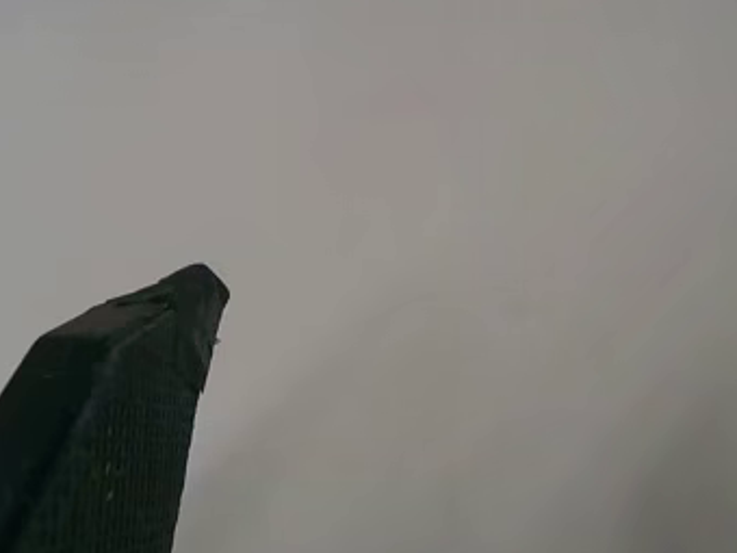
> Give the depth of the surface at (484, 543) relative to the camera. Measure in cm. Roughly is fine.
13 centimeters
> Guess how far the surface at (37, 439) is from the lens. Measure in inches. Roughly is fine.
3 inches
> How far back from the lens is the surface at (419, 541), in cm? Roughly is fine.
13 centimeters
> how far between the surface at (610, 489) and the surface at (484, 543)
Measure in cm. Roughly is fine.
2 centimeters
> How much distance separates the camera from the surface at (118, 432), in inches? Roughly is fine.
3 inches
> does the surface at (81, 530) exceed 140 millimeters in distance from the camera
No
